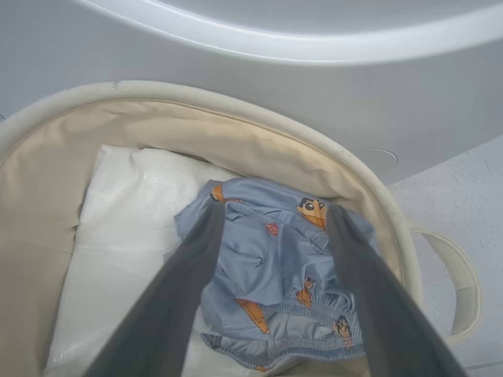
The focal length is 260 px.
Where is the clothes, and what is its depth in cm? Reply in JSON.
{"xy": [269, 262], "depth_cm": 23.2}
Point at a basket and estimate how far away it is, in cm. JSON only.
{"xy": [264, 120], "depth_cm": 22.3}
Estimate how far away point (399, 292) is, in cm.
6.3
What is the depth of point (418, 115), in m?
0.25
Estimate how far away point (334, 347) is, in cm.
22.1
